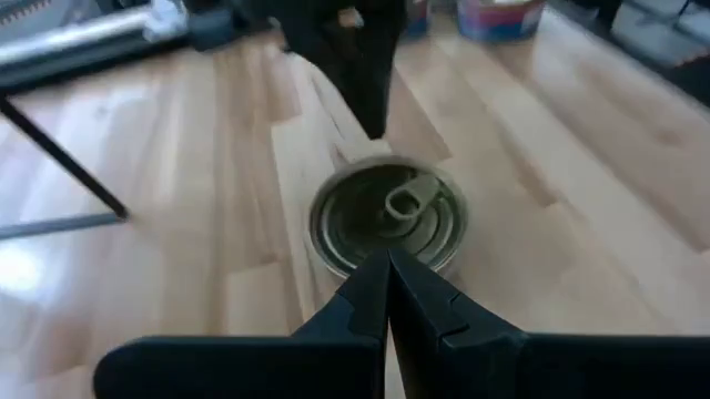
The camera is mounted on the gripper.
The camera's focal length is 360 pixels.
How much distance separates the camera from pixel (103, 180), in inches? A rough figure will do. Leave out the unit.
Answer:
13
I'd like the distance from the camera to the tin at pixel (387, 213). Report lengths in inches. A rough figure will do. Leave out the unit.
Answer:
8
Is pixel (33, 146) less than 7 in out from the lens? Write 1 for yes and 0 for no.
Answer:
0
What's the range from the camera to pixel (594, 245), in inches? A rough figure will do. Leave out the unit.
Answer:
8
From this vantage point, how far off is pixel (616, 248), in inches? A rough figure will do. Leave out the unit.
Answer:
8
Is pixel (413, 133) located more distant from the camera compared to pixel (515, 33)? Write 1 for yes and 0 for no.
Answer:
0
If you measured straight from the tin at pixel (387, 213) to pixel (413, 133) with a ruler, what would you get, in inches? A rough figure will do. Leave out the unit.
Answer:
4
